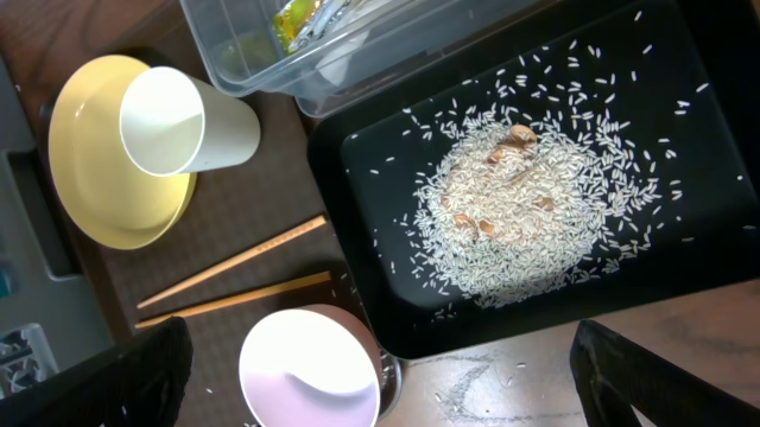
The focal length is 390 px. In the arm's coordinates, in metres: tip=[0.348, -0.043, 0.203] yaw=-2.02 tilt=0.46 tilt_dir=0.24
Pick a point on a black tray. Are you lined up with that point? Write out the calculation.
Black tray: pixel (703, 37)
Where the gripper would land: (460, 236)
Error right in the image ≈ 0.144 m
Error up in the image ≈ 0.130 m
Image right, in the arm's axes = (cos(yaw), sin(yaw)) = (cos(-2.02), sin(-2.02)) = (-0.434, -0.901)
Image up, in the arm's axes = (-sin(yaw), cos(yaw)) = (0.901, -0.434)
Move = error right · image right + error up · image up = 0.144 · (-0.434, -0.901) + 0.130 · (0.901, -0.434) = (0.055, -0.186) m
Goal = tip + move = (0.348, -0.043) + (0.055, -0.186) = (0.403, -0.229) m
Distance to move = √(0.055² + (-0.186)²) = 0.194 m
Lined up (within 0.02 m)? 0.194 ≥ 0.02, so no
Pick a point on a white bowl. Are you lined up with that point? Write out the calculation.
White bowl: pixel (310, 354)
Where the gripper would land: (460, 236)
Error right in the image ≈ -0.128 m
Error up in the image ≈ -0.110 m
Image right, in the arm's axes = (cos(yaw), sin(yaw)) = (cos(-2.02), sin(-2.02)) = (-0.434, -0.901)
Image up, in the arm's axes = (-sin(yaw), cos(yaw)) = (0.901, -0.434)
Move = error right · image right + error up · image up = -0.128 · (-0.434, -0.901) + (-0.110) · (0.901, -0.434) = (-0.044, 0.163) m
Goal = tip + move = (0.348, -0.043) + (-0.044, 0.163) = (0.304, 0.120) m
Distance to move = √((-0.044)² + 0.163²) = 0.169 m
Lined up (within 0.02 m)? 0.169 ≥ 0.02, so no
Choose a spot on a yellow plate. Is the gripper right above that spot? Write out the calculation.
Yellow plate: pixel (125, 205)
Where the gripper would land: (460, 236)
Error right in the image ≈ -0.337 m
Error up in the image ≈ 0.016 m
Image right, in the arm's axes = (cos(yaw), sin(yaw)) = (cos(-2.02), sin(-2.02)) = (-0.434, -0.901)
Image up, in the arm's axes = (-sin(yaw), cos(yaw)) = (0.901, -0.434)
Move = error right · image right + error up · image up = -0.337 · (-0.434, -0.901) + 0.016 · (0.901, -0.434) = (0.161, 0.297) m
Goal = tip + move = (0.348, -0.043) + (0.161, 0.297) = (0.509, 0.254) m
Distance to move = √(0.161² + 0.297²) = 0.338 m
Lined up (within 0.02 m)? 0.338 ≥ 0.02, so no
